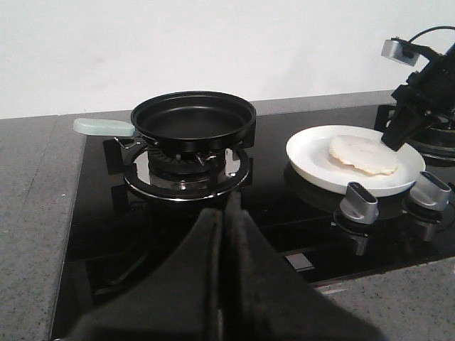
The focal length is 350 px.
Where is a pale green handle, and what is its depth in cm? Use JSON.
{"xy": [92, 127], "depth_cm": 36.2}
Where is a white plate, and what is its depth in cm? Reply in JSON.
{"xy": [307, 148], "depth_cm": 54.8}
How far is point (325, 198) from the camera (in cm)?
44.1
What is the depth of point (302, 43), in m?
0.76
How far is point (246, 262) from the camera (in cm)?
7.8
